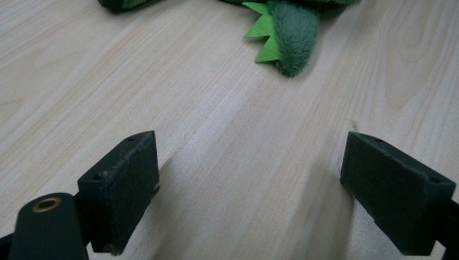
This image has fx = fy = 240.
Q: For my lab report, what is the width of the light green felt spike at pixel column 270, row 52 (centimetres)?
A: 1.0cm
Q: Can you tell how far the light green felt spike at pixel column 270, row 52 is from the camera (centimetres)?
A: 13.0cm
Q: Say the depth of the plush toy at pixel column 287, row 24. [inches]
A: 5.0in
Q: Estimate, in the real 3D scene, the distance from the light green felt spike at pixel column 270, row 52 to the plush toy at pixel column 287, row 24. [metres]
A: 0.017m
